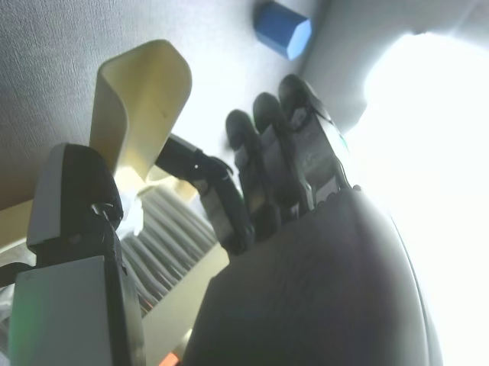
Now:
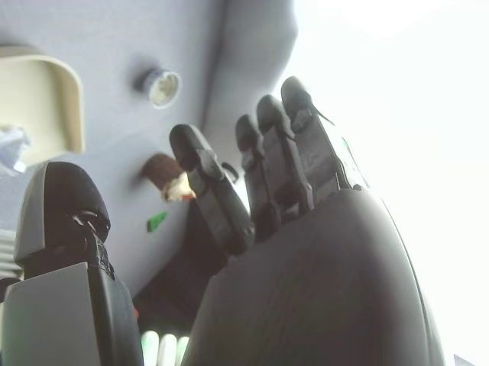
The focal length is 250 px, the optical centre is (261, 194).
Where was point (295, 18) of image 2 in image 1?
[367, 93]
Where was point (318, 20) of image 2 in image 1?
[389, 97]
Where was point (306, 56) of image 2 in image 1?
[373, 123]
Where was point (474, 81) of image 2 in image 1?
out of view
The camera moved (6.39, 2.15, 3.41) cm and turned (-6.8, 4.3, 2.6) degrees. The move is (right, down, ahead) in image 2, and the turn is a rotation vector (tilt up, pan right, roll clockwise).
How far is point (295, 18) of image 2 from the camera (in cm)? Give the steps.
Match in image 1: (367, 93)
Lens distortion: small
Corrected for the turn = (367, 93) rotated by (6.8, -4.3, -2.6) degrees = (345, 56)
Parallax in x = 345 − 295 = 50 px
Pixels from centre = 345 − 261 = 84 px
Depth = (focal length × move right − pixels from centre × move ahead) ÷ parallax = (250 × 6.39 − 84 × 3.41) ÷ 50 = (1597.5 − 286.44) ÷ 50 = 1311.06 ÷ 50 = 26.2 cm
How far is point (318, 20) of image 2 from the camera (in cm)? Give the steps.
Match in image 1: (389, 97)
Lens distortion: small
Corrected for the turn = (389, 97) rotated by (6.8, -4.3, -2.6) degrees = (367, 60)
Parallax in x = 367 − 318 = 49 px
Pixels from centre = 367 − 261 = 106 px
Depth = (focal length × move right − pixels from centre × move ahead) ÷ parallax = (250 × 6.39 − 106 × 3.41) ÷ 49 = (1597.5 − 361.46) ÷ 49 = 1236.04 ÷ 49 = 25.2 cm
